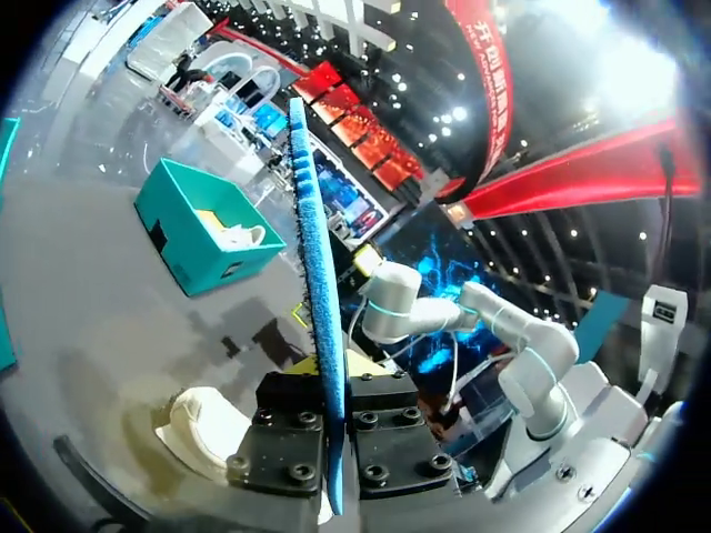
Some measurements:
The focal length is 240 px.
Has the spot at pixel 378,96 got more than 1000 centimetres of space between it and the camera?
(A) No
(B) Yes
A
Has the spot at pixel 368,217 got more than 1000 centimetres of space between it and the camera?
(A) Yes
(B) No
B
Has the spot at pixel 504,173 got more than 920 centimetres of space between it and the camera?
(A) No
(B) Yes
A
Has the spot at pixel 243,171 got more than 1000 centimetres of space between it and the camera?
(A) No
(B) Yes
A
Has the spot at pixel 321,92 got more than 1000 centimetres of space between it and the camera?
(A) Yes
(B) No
B
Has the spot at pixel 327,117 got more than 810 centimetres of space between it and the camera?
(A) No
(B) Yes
A
